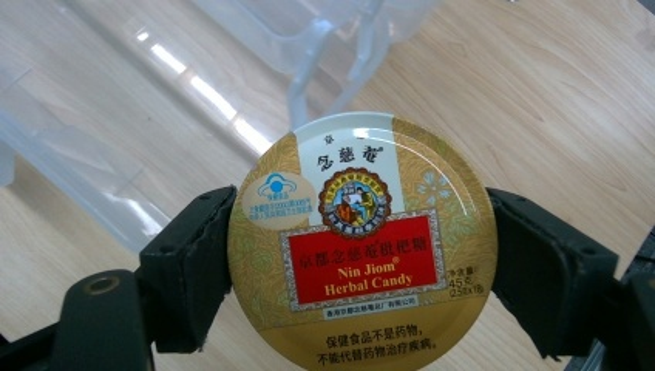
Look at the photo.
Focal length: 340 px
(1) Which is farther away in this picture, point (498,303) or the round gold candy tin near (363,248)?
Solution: point (498,303)
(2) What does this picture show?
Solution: A black gripper holds a round gold tin of Nin Jiom Herbal Candy above a light wood-grain surface, with clear plastic containers behind it.
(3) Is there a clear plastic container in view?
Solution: Yes, there is.
